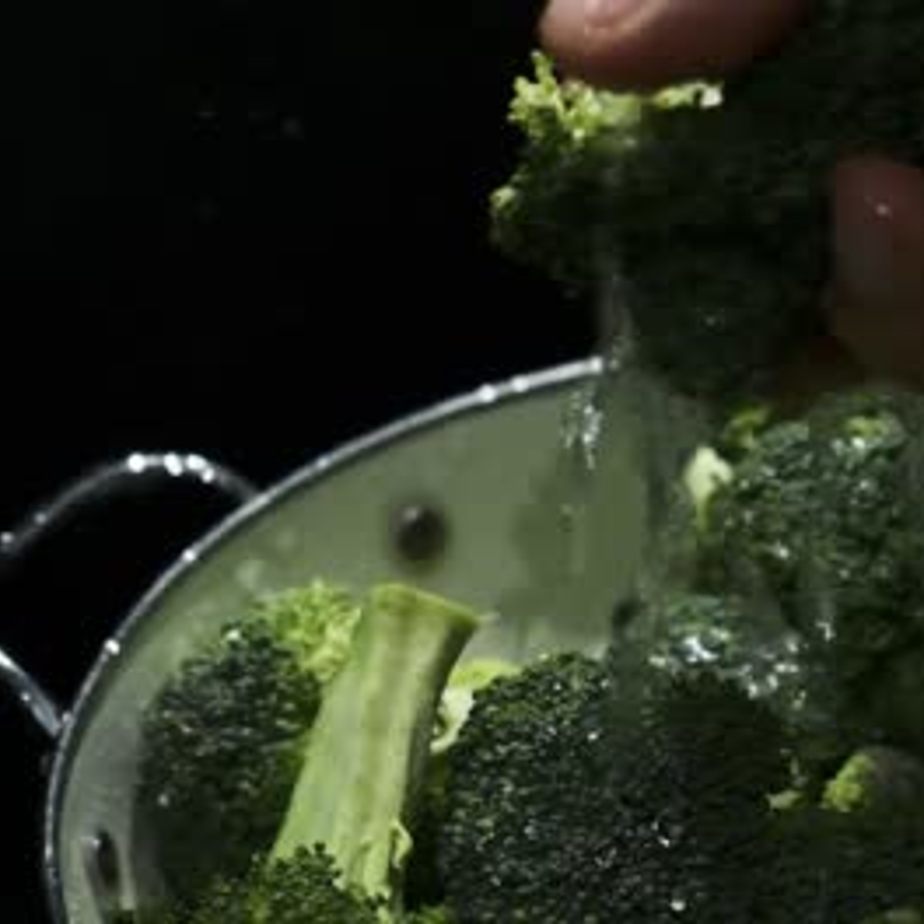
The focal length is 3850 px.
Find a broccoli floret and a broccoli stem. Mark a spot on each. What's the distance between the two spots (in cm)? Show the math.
Broccoli floret: pixel (869, 575), depth ≈ 60.3 cm
Broccoli stem: pixel (376, 740), depth ≈ 58.4 cm
Difference across the image ≈ 7.9 cm
Depth difference = 60.3 - 58.4 = 1.9 cm
Total distance = sqrt(difference across the image^2 + depth difference^2) = sqrt(7.9^2 + 1.9^2) = 8.1 cm
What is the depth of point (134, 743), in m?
0.610
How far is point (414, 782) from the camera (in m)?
0.585
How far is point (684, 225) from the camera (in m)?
0.529
